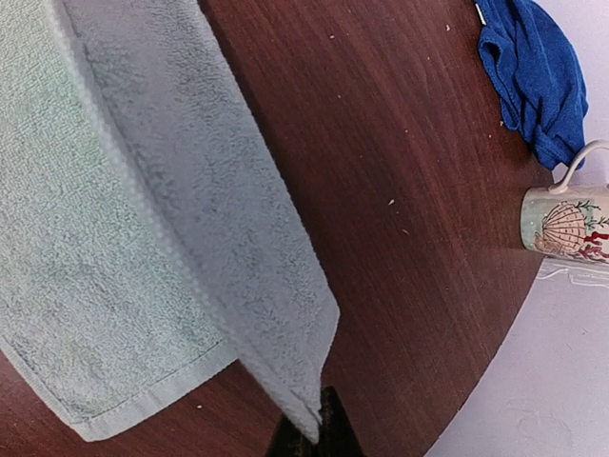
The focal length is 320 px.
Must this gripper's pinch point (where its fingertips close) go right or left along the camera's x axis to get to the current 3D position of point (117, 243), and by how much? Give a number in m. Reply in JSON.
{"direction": "left", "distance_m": 0.079}

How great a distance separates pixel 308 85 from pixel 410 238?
0.117 meters

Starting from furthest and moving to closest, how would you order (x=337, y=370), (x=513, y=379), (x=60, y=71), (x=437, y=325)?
(x=513, y=379) → (x=437, y=325) → (x=337, y=370) → (x=60, y=71)

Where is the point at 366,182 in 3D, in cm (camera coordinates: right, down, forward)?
(3.3, -2.6, 18.4)

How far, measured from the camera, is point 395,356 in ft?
0.694

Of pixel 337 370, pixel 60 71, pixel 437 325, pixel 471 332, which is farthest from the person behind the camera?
pixel 471 332

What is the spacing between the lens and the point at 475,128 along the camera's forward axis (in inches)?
9.69

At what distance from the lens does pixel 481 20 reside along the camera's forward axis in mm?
256

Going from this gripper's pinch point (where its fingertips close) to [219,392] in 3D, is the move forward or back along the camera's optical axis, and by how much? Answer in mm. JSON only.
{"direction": "forward", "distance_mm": 53}

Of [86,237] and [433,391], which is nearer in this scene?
[86,237]

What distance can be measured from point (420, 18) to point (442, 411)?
0.348 meters

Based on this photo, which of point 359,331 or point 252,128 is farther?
point 359,331

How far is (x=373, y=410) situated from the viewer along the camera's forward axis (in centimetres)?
20.6

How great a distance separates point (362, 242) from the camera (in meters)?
0.185

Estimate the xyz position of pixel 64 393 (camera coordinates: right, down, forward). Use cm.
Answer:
(-11.1, 7.6, 10.3)

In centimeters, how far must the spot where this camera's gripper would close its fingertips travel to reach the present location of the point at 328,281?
8.7

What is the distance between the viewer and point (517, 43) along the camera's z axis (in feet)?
0.813

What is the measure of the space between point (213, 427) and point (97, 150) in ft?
0.475

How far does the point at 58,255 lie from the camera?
102 mm

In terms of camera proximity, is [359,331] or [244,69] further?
[359,331]

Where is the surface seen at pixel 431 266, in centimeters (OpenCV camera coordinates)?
(8.9, 2.9, 22.2)

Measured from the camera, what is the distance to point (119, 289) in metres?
0.116

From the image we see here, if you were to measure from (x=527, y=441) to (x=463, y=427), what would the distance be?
84mm

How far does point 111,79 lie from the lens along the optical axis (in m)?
0.102

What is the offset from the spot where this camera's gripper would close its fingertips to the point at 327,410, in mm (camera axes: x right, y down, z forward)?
(3, -7, -18)

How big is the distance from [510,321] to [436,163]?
9.51 inches

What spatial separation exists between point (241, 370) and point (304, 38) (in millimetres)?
178
